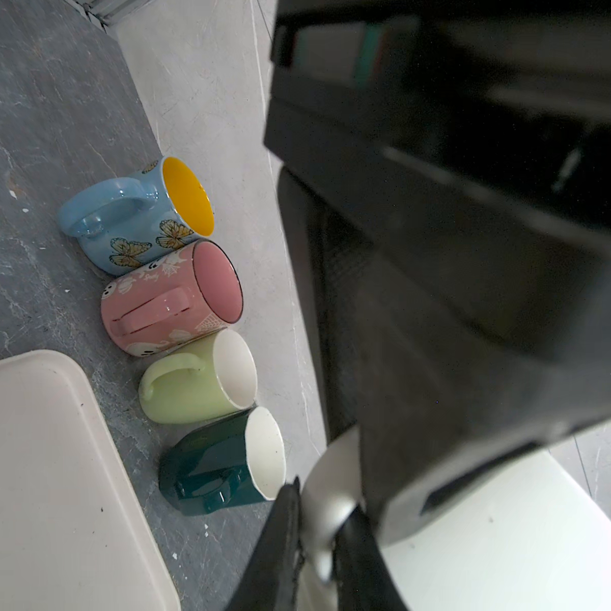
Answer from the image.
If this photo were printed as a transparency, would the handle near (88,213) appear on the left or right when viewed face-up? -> left
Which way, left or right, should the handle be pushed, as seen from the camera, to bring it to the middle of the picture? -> right
